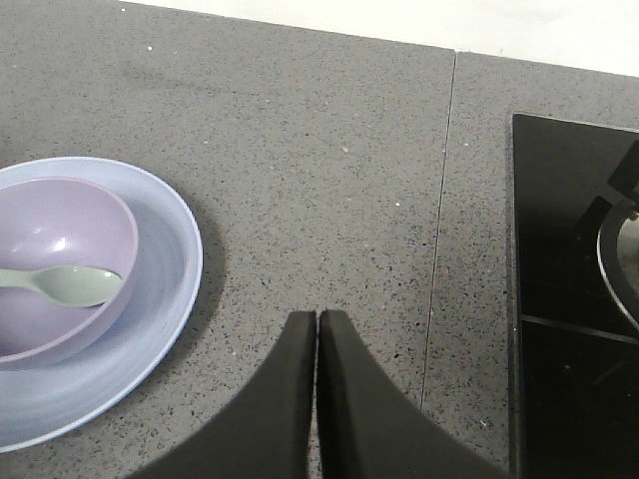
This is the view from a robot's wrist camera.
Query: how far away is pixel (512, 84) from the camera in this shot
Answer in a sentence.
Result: The distance between the lens and pixel (512, 84) is 532 millimetres.
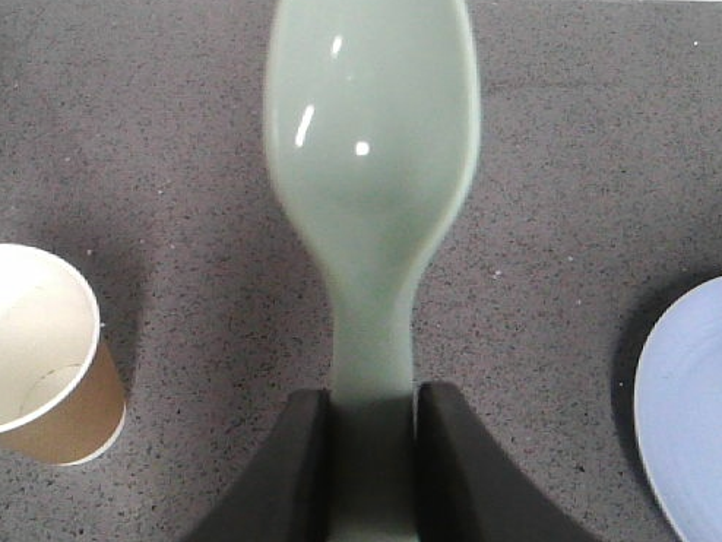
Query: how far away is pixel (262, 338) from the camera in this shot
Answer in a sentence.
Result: The distance between the lens and pixel (262, 338) is 466 millimetres.
